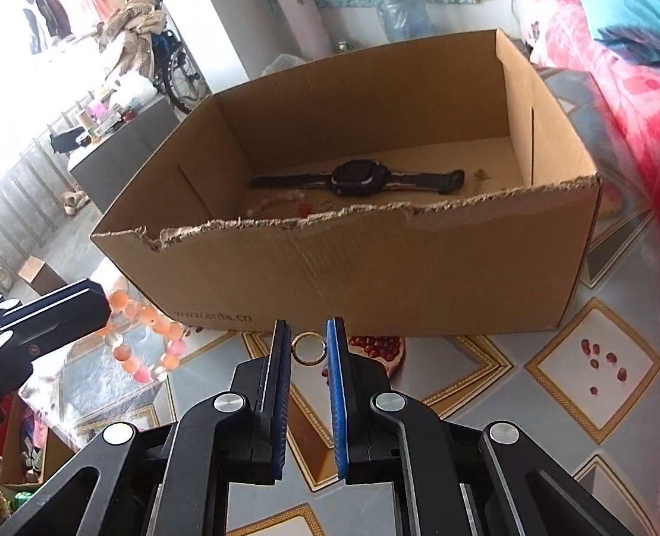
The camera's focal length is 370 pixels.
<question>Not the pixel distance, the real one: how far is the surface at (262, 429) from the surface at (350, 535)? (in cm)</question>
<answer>13.8 centimetres</answer>
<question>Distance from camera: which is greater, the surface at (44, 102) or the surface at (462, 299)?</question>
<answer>the surface at (44, 102)</answer>
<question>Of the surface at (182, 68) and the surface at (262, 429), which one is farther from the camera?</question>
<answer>the surface at (182, 68)</answer>
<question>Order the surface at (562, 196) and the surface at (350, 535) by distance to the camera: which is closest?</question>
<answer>the surface at (562, 196)</answer>
